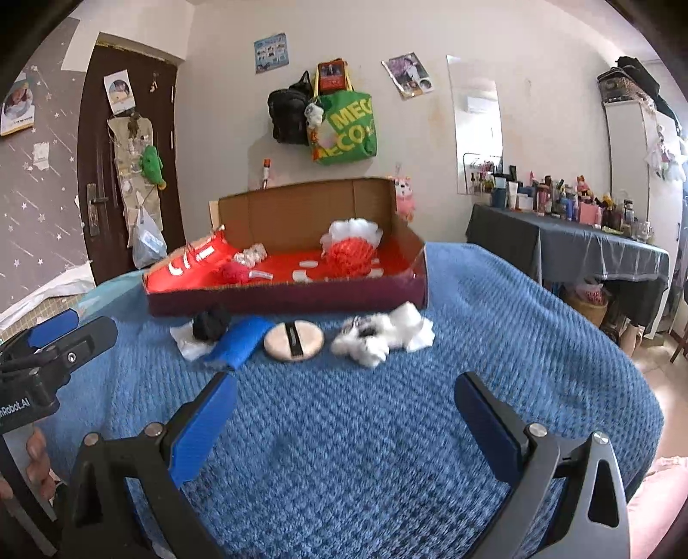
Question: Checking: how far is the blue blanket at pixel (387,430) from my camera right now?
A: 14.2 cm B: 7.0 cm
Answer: A: 14.2 cm

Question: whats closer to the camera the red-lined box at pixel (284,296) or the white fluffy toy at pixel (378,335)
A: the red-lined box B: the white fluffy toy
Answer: B: the white fluffy toy

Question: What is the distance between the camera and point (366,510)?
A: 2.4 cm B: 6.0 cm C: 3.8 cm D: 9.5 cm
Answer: D: 9.5 cm

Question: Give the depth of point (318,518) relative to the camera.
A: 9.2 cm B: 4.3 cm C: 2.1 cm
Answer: A: 9.2 cm

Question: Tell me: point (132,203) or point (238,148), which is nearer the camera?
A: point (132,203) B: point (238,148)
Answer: A: point (132,203)

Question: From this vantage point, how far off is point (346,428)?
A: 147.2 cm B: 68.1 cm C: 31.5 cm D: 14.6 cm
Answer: D: 14.6 cm

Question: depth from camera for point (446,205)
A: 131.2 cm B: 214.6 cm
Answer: A: 131.2 cm

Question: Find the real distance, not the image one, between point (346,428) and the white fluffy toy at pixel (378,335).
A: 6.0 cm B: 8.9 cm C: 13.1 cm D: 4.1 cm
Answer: B: 8.9 cm

